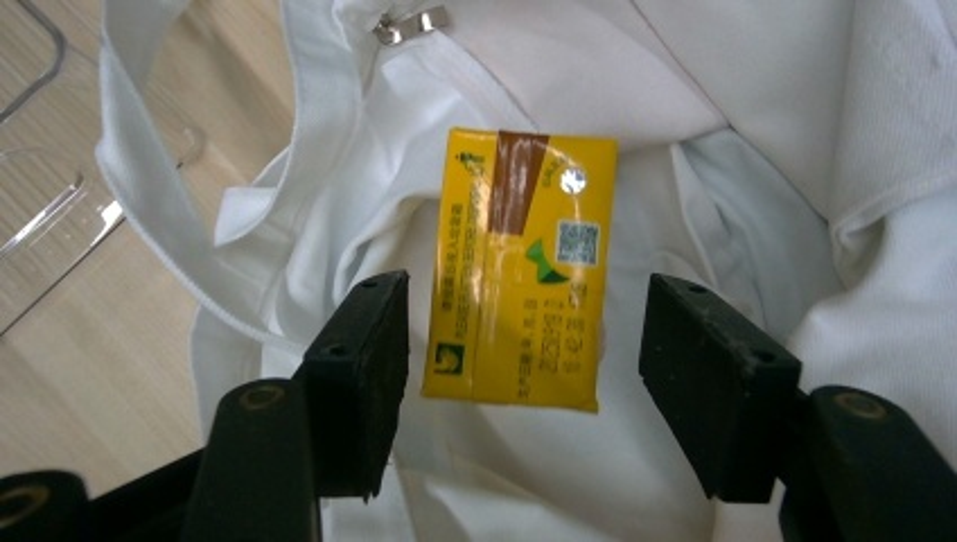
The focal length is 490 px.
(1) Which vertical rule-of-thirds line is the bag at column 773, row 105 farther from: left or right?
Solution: left
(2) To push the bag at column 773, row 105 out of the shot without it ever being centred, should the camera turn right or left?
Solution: left
